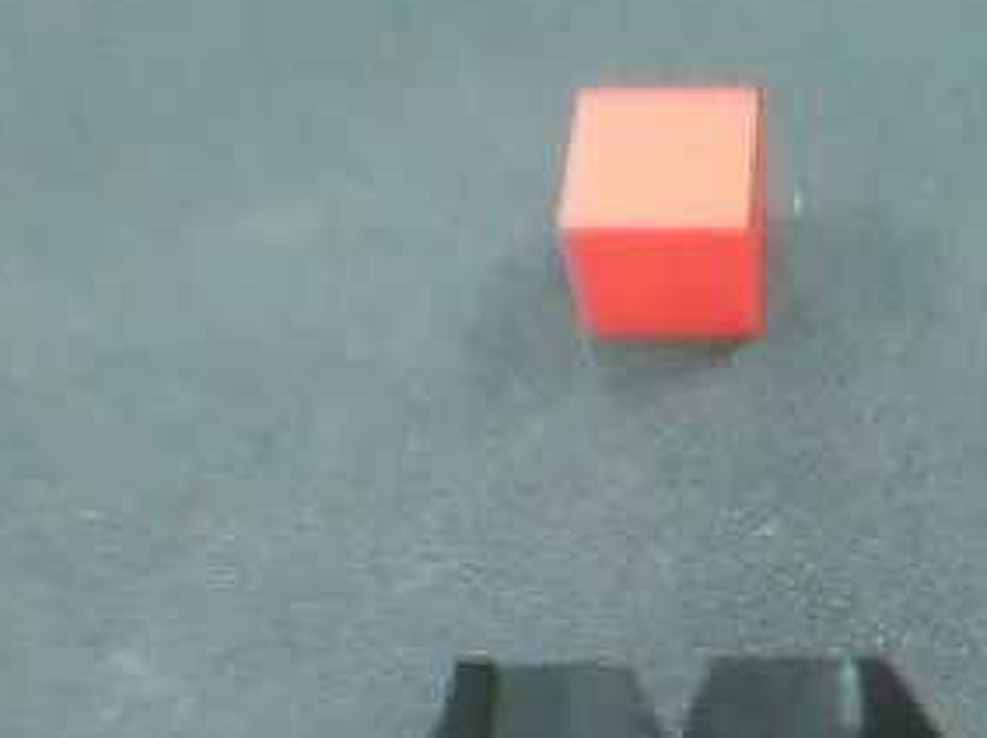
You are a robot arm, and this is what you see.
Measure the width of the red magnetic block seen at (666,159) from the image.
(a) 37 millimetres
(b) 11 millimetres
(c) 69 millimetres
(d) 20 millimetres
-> (a) 37 millimetres
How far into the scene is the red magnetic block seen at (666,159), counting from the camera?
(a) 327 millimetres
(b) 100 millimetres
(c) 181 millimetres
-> (a) 327 millimetres
